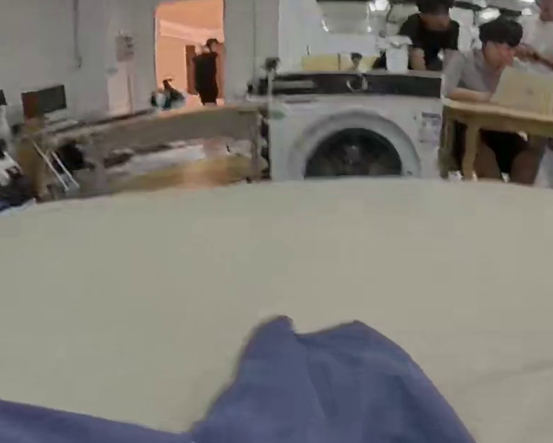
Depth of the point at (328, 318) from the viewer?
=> 0.381 meters
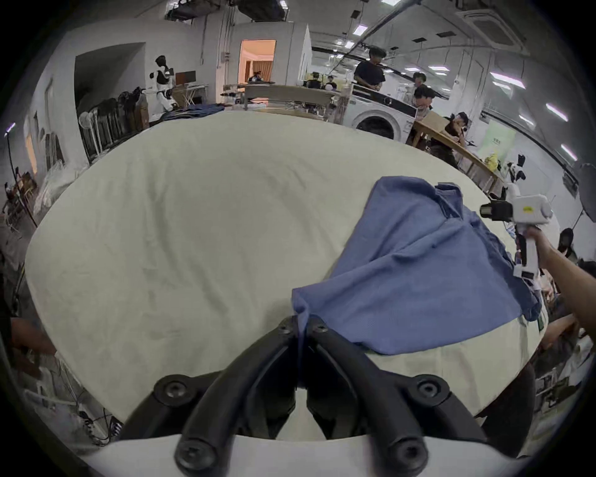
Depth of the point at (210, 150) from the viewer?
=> 0.350 meters
